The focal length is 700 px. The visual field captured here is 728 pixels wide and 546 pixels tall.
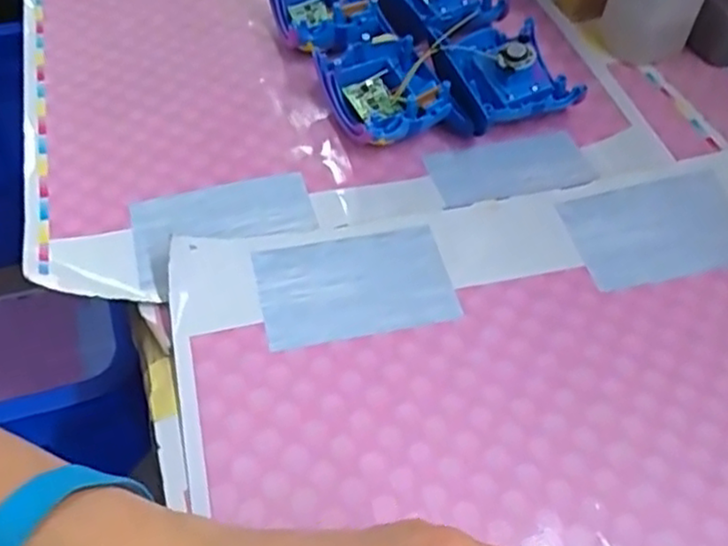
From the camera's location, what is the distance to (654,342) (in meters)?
0.387

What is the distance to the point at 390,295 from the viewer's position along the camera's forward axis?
1.307 ft

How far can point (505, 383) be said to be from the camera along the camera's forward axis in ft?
1.208

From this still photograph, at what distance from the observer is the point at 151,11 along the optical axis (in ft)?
1.886

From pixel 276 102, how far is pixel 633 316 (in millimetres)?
278

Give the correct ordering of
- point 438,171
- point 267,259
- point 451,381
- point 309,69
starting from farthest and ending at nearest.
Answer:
1. point 309,69
2. point 438,171
3. point 267,259
4. point 451,381

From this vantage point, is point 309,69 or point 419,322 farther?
point 309,69

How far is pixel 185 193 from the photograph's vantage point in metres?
0.442

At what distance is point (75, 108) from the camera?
0.500 m

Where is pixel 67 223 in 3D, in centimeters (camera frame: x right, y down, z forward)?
(-18.1, -3.0, 42.9)

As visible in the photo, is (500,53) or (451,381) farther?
(500,53)

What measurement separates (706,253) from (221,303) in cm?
29.1

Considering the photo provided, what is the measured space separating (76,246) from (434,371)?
0.225 meters

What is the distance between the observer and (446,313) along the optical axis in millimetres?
394

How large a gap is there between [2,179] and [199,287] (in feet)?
2.004

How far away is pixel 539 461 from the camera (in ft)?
1.124

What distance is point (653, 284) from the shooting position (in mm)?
416

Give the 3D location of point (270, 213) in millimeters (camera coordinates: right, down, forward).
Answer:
(-58, -37, 434)

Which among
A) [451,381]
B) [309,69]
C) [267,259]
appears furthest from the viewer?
[309,69]

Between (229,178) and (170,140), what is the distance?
55 mm

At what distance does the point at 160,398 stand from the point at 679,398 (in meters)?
0.269

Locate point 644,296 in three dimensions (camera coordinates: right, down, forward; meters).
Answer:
(0.163, 0.014, 0.408)

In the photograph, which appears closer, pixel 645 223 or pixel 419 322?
pixel 419 322
